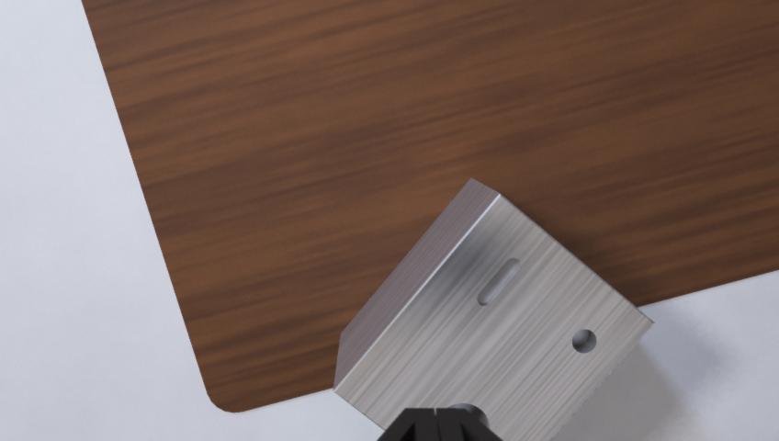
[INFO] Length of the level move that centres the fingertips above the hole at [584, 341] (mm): 53 millimeters
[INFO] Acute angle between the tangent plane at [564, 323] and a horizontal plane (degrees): 0°
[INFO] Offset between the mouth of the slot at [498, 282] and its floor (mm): 3 millimeters
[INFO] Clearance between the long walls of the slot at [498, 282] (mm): 4 millimeters
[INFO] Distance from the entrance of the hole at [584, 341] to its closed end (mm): 7 millimeters
